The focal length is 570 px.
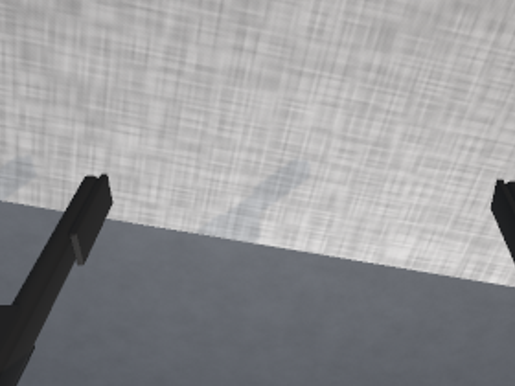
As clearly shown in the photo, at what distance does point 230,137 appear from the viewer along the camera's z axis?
0.223 metres

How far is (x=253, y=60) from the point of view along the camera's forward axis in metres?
0.204

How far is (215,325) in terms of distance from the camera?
142.6cm

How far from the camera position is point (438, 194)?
9.25 inches

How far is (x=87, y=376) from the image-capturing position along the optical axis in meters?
1.543
